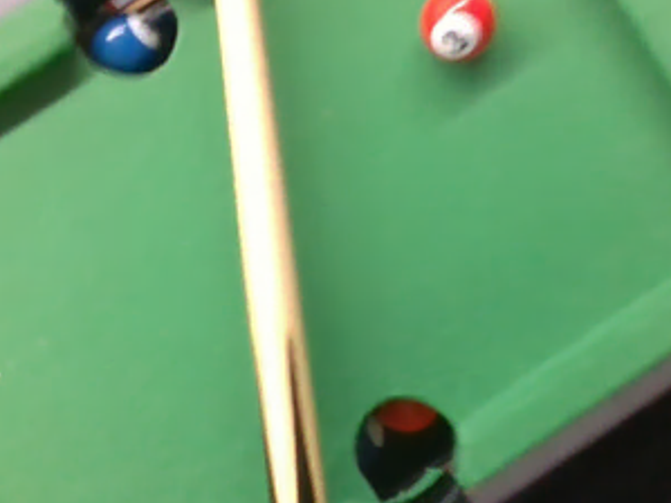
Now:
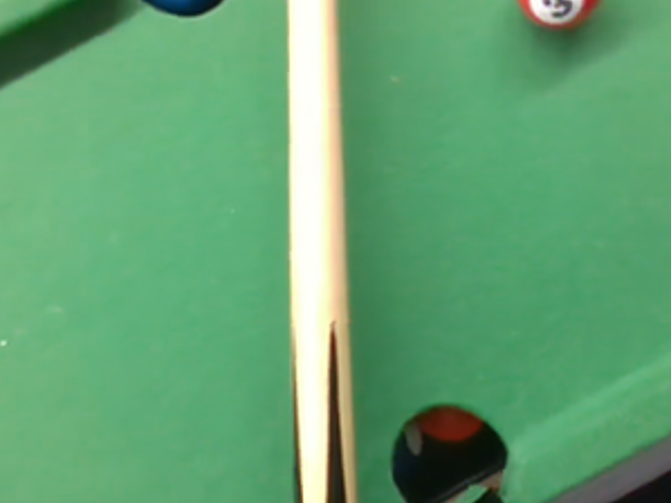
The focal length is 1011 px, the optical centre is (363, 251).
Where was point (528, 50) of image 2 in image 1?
[438, 81]
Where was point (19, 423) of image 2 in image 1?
[15, 447]
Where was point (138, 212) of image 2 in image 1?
[107, 251]
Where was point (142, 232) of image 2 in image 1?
[112, 268]
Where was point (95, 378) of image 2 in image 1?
[80, 401]
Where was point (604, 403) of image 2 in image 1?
[531, 382]
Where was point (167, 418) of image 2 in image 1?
[147, 432]
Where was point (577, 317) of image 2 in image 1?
[503, 310]
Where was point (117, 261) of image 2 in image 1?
[92, 296]
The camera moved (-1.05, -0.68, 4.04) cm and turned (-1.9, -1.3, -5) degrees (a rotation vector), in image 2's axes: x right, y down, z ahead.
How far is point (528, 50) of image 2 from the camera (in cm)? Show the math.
In image 1: (438, 81)
Lens distortion: small
Corrected for the turn = (438, 81) rotated by (1.9, 1.3, 5) degrees = (478, 54)
Parallax in x = 478 − 528 = -50 px
Pixels from centre = 478 − 363 = 115 px
Depth = (focal length × move right − pixels from centre × move ahead) ÷ parallax = (1011 × (-1.05) − 115 × 4.04) ÷ (-50) = (-1061.55 − 464.6) ÷ (-50) = -1526.15 ÷ (-50) = 30.5 cm
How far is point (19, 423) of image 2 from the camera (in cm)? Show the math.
In image 1: (15, 447)
Lens distortion: small
Corrected for the turn = (15, 447) rotated by (1.9, 1.3, 5) degrees = (28, 382)
Parallax in y = 382 − 423 = -41 px
Pixels from centre = 382 − 251 = 131 px
Depth = (focal length × move down − pixels from centre × move ahead) ÷ parallax = (1011 × (-0.68) − 131 × 4.04) ÷ (-41) = (-687.48 − 529.24) ÷ (-41) = -1216.72 ÷ (-41) = 29.7 cm
